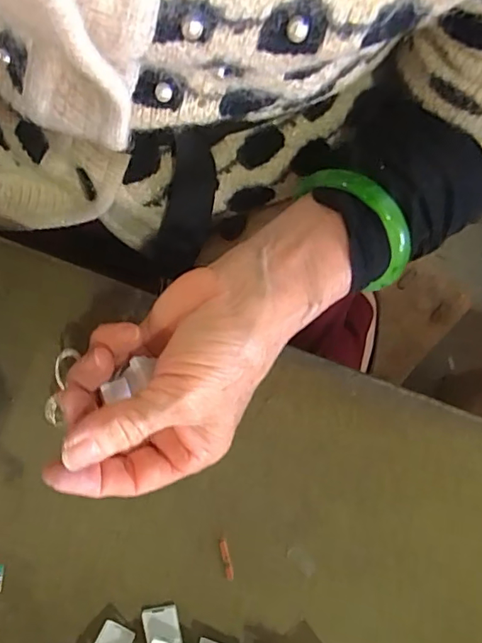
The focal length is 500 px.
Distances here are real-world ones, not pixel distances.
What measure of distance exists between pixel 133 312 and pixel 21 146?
0.445ft

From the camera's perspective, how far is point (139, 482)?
238 mm

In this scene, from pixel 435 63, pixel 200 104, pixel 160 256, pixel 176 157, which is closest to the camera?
pixel 200 104

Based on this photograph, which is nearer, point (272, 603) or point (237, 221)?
point (272, 603)

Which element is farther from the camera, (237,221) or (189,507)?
(237,221)

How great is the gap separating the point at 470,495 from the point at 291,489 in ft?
0.328

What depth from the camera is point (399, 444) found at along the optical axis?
0.284 m

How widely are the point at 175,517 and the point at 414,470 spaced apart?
138 millimetres

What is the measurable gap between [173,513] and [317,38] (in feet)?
0.784

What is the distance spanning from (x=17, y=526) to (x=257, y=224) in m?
0.245

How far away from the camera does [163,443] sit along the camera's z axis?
23.8 cm

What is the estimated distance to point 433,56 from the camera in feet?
0.903

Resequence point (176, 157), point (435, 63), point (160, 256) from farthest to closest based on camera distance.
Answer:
point (160, 256) → point (176, 157) → point (435, 63)

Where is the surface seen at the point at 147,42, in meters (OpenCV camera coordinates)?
(-0.035, -0.101, 0.194)

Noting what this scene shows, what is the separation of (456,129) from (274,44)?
5.21 inches

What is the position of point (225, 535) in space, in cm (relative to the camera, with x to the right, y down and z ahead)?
(-0.9, 12.2, 27.5)

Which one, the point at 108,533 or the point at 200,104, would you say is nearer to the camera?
the point at 200,104

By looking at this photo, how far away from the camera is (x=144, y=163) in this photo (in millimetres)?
318

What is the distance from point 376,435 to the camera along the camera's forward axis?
0.931ft

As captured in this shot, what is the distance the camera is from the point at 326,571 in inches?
10.80

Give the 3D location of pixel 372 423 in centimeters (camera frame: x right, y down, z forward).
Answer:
(7.5, 5.9, 28.5)

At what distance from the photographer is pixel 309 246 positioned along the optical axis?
0.838 ft

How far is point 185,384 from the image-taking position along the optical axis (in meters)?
0.210
